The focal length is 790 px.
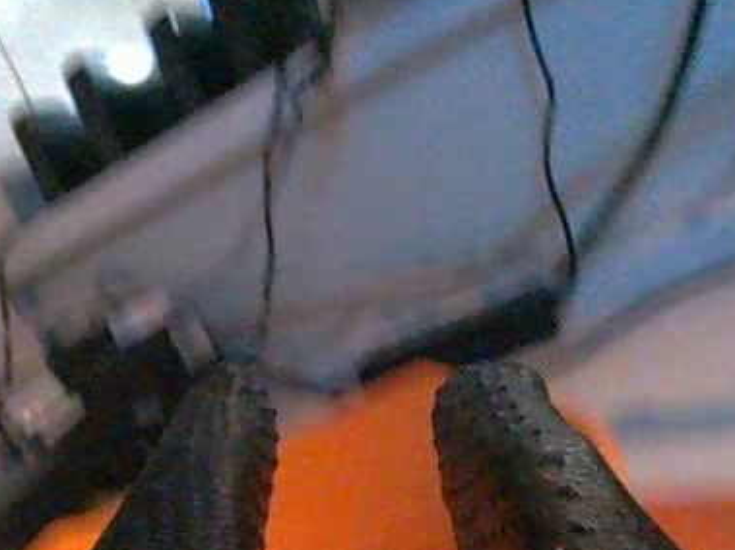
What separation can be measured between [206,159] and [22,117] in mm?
271

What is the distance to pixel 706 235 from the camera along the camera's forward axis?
0.47 meters

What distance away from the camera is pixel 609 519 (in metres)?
0.07

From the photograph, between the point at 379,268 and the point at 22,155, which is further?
the point at 22,155

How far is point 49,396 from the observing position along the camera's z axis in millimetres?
541

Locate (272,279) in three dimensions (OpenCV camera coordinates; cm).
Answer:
(-7.3, 0.5, 59.0)

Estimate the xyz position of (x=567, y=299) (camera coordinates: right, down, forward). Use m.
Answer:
(0.120, 0.017, 0.493)

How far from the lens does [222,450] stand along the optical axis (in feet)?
0.26

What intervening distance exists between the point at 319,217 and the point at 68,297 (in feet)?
0.92

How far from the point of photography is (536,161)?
0.49 meters

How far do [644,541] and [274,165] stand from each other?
51.2 centimetres

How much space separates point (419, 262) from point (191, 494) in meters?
0.47

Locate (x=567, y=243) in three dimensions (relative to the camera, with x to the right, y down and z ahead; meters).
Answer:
(0.119, -0.017, 0.490)

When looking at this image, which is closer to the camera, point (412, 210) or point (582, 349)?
point (582, 349)

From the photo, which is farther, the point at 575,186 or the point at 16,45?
the point at 16,45

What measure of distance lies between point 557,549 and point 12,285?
730 millimetres

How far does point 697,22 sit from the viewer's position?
38.3 cm

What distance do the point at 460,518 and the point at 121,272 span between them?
2.018 feet

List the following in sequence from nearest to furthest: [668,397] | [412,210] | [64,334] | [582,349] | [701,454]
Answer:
[701,454]
[668,397]
[582,349]
[412,210]
[64,334]

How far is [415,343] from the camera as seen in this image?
0.50 metres

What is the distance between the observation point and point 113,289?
0.67m

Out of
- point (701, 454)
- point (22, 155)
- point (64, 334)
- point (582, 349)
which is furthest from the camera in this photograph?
point (22, 155)

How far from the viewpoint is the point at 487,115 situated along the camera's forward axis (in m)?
0.49
